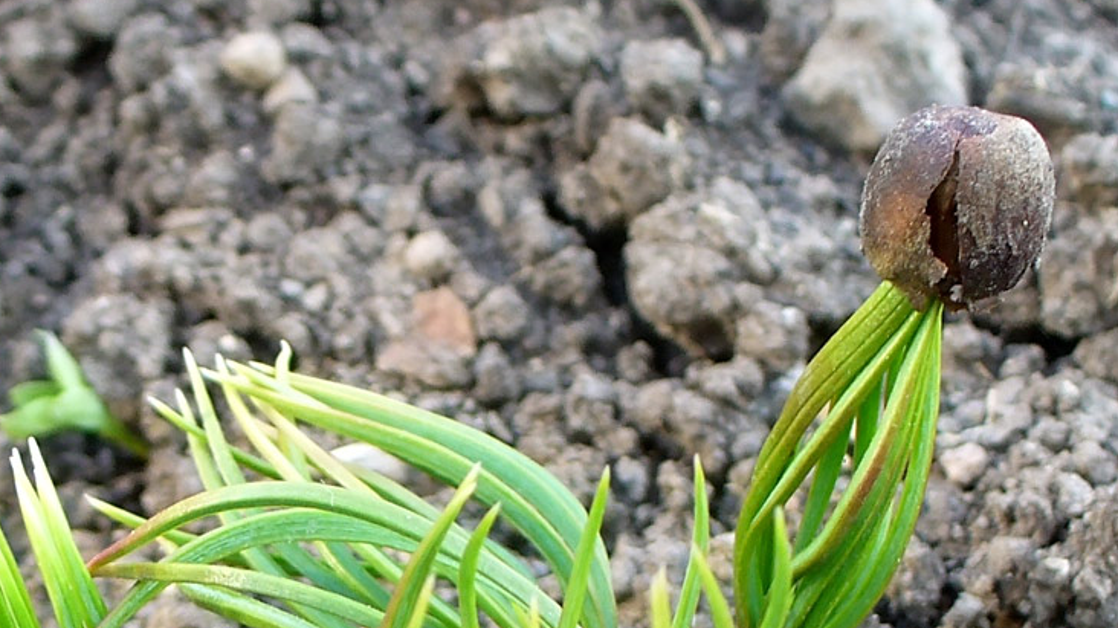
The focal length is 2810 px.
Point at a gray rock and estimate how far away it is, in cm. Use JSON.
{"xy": [877, 58], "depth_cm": 26.9}
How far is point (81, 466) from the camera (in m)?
0.259
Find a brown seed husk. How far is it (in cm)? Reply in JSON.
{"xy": [956, 203], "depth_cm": 16.6}
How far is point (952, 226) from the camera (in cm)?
16.6
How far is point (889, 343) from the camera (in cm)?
17.3
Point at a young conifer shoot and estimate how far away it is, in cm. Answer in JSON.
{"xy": [869, 417], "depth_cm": 18.7}
